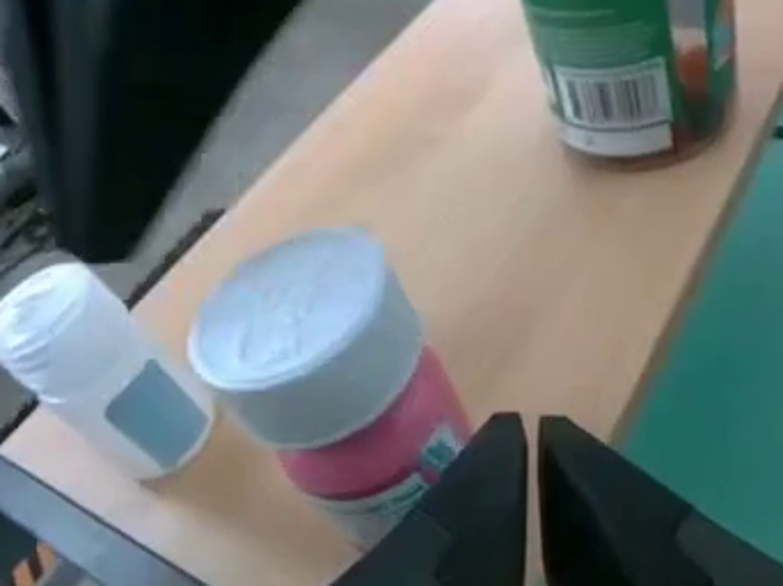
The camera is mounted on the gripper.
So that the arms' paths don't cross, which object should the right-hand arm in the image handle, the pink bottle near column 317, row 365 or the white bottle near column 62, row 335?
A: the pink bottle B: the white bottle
A: the pink bottle
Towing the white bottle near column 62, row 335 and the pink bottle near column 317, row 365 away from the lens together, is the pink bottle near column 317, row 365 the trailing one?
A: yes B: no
A: yes
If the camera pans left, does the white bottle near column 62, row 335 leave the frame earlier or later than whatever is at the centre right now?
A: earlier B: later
B: later
